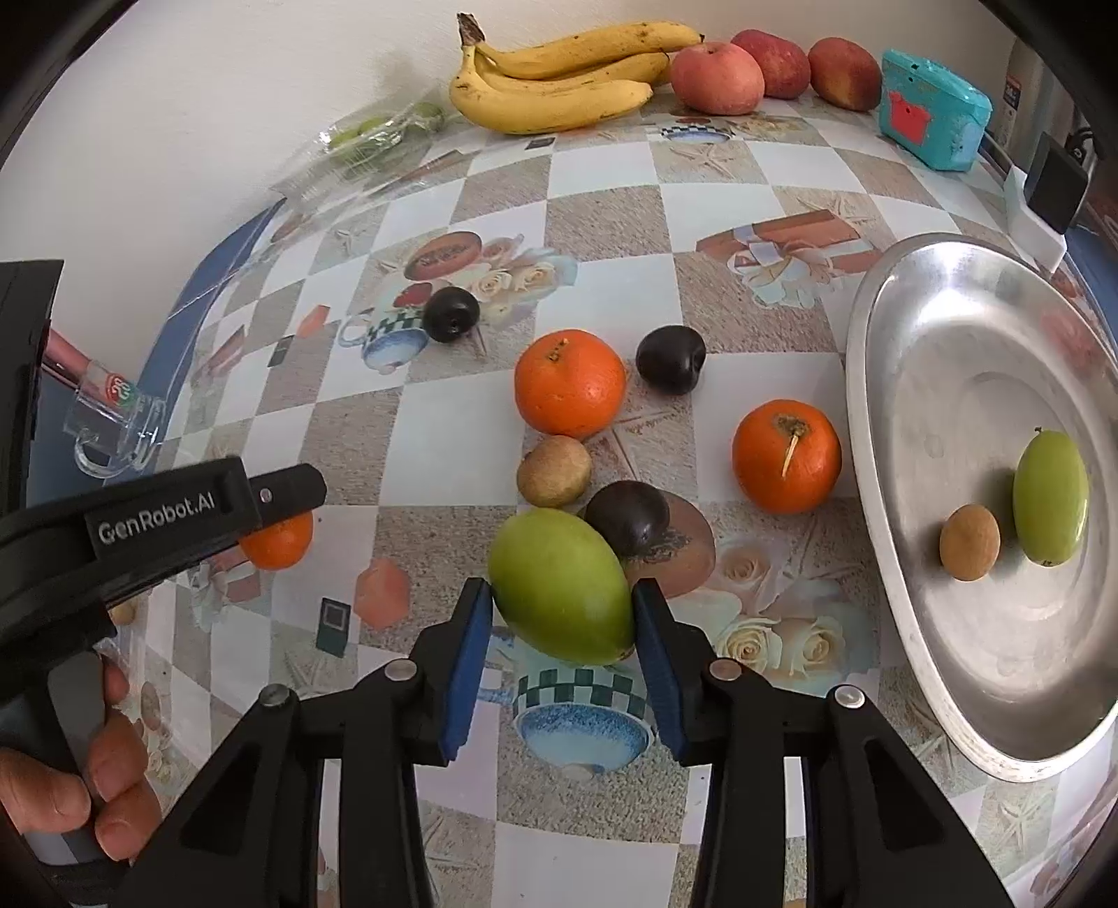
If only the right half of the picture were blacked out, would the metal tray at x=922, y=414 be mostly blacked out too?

Yes.

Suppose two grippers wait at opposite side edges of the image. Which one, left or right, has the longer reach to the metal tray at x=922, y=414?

Left.

